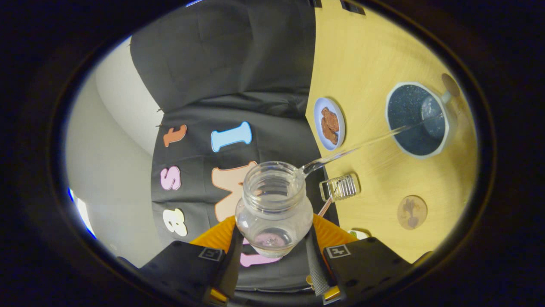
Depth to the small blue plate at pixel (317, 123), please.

Roughly 59.0 centimeters from the viewpoint.

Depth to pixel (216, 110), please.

Roughly 106.3 centimeters from the viewpoint.

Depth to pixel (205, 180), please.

Roughly 80.3 centimeters from the viewpoint.

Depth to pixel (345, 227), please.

Roughly 42.5 centimeters from the viewpoint.

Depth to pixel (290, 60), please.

Roughly 80.3 centimeters from the viewpoint.

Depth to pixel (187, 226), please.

Roughly 68.0 centimeters from the viewpoint.

